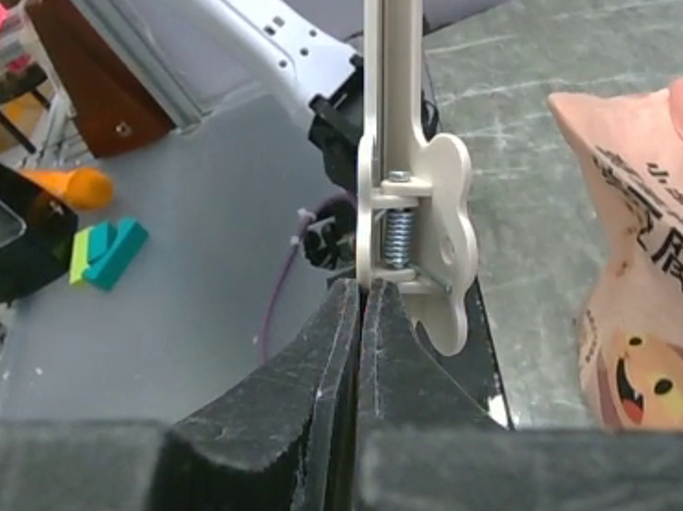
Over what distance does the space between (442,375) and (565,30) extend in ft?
2.242

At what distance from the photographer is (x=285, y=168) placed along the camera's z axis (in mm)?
757

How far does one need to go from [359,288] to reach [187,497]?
104 millimetres

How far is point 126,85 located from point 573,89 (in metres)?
0.501

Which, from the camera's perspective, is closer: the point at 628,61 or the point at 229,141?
the point at 628,61

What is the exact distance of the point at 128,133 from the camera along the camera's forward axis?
2.900 feet

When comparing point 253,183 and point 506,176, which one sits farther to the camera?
point 253,183

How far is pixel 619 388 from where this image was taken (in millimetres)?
365

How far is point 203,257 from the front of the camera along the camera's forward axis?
73.1 cm

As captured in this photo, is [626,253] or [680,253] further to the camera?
[626,253]

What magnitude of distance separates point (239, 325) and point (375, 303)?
537 mm

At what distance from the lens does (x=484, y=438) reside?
3.4 centimetres

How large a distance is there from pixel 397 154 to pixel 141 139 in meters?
0.783

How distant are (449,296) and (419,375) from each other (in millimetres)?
60

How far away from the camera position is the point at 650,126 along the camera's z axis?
0.395 m

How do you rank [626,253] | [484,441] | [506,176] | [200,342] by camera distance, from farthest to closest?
[200,342] → [506,176] → [626,253] → [484,441]

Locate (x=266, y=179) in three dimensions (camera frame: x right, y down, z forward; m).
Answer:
(-0.077, -0.079, 0.758)

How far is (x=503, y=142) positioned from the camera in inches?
25.46

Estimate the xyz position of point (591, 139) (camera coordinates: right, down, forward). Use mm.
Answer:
(132, -61, 371)

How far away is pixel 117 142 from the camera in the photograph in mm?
899

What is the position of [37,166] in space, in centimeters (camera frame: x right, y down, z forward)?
(-41.1, -12.2, 100.6)

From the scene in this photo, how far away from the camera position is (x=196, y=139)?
2.833 ft

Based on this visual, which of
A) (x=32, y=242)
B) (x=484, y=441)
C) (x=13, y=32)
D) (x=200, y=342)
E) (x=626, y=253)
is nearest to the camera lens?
(x=484, y=441)
